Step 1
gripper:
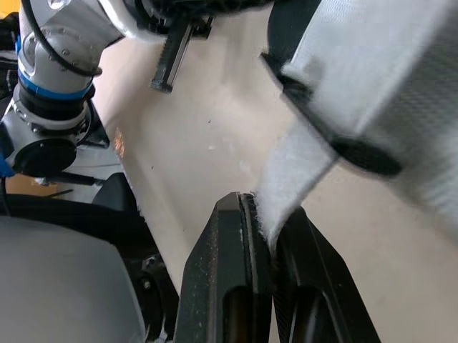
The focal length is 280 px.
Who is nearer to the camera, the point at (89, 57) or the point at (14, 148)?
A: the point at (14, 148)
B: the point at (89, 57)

B

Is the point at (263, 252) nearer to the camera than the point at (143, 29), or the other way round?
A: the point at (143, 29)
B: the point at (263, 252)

B

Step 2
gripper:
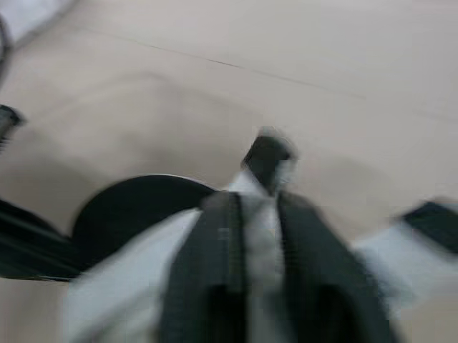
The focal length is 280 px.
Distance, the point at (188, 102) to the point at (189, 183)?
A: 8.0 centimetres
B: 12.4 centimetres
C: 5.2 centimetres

A

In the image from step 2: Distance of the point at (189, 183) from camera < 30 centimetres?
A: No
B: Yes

B

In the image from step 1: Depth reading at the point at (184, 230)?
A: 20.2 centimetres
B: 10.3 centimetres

A

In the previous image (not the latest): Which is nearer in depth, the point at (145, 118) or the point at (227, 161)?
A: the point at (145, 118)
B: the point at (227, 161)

B

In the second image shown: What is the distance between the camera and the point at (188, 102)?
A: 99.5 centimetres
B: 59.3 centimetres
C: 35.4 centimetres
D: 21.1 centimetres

D

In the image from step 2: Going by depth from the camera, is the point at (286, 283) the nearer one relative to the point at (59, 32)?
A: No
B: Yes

B

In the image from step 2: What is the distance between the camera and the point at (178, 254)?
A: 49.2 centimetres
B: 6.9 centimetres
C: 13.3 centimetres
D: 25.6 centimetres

B

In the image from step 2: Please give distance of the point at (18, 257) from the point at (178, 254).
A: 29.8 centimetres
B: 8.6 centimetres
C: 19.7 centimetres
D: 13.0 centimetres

B

